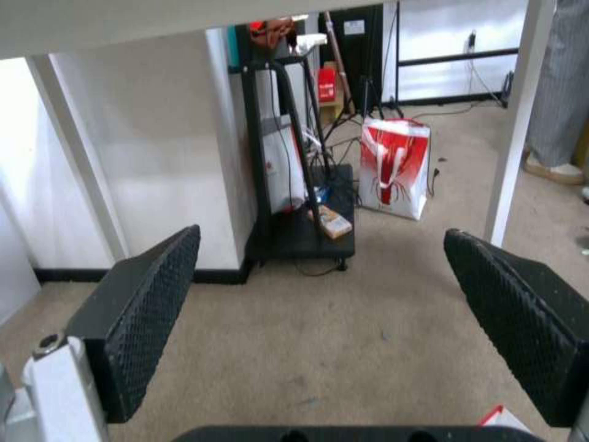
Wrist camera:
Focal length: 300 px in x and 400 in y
In the depth comparison of the point at 326,55 and the point at 380,369, the closer one is the point at 380,369.
In the depth comparison of the point at 143,374 and the point at 353,380, the closer one is the point at 143,374.
In the depth comparison of the point at 342,50 and the point at 85,86, the closer one is the point at 85,86.
Along the camera's viewing axis, the point at 448,390 is 71 cm out.
The point at 85,86 and the point at 342,50 sit about 212 cm from each other.
